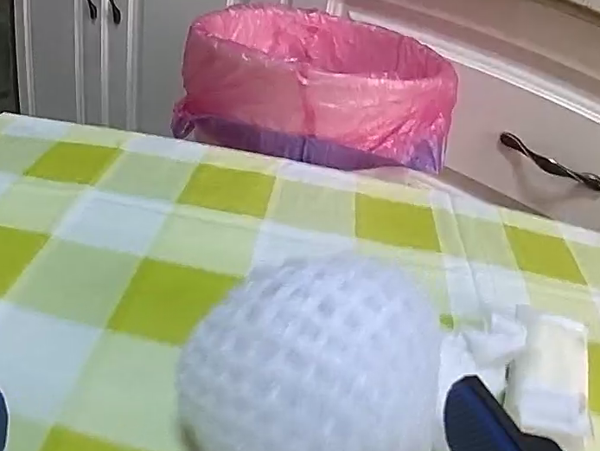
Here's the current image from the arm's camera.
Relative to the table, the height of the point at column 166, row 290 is 0.0 cm.
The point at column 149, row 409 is 0.0 cm above the table.
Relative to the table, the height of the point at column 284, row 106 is 3.7 cm.
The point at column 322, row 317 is 7.9 cm above the table.
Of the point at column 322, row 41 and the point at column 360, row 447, the point at column 360, row 447 is higher.
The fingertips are 7.4 cm off the table.
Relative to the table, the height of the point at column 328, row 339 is 7.6 cm.
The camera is 17.7 cm above the table.
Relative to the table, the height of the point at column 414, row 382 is 6.8 cm.
